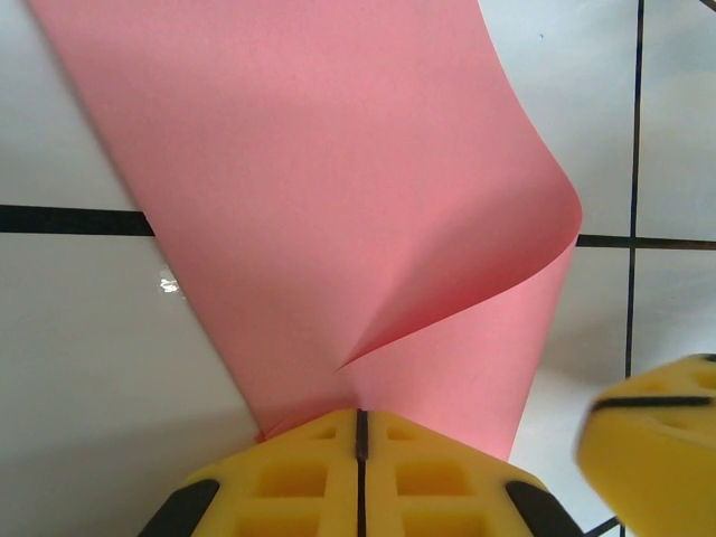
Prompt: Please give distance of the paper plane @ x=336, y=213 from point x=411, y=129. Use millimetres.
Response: 28 millimetres

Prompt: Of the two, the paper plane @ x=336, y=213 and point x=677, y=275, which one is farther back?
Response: Point x=677, y=275

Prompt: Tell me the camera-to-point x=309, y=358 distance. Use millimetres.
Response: 90 millimetres

